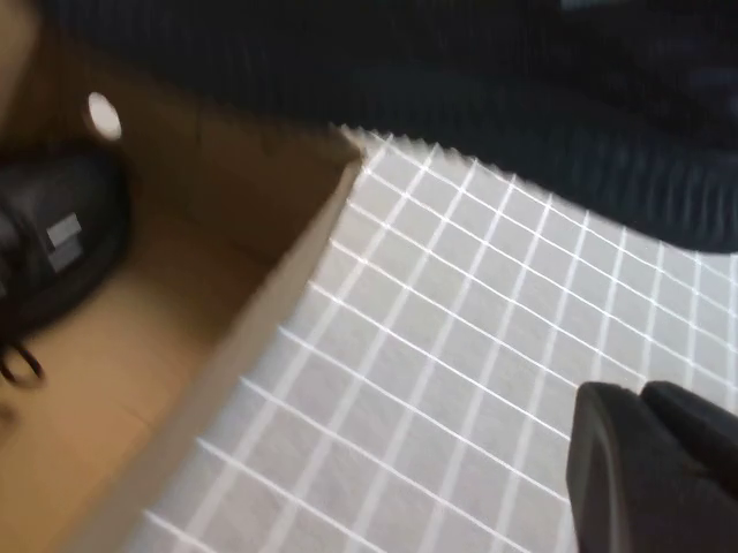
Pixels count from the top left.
1. please estimate depth for the box wall located at (230, 345)
30.3cm, roughly.
2. please estimate depth for the spot at pixel (678, 411)
9.8cm, roughly.
3. please estimate depth for the spot at pixel (21, 339)
38.2cm, roughly.
4. please estimate depth for the spot at pixel (452, 509)
42.1cm, roughly.
5. please estimate depth for the spot at pixel (541, 242)
61.0cm, roughly.
6. please estimate depth for the spot at pixel (533, 393)
49.9cm, roughly.
7. Checking: how far is the spot at pixel (281, 489) from my camera right now?
The depth is 39.3cm.
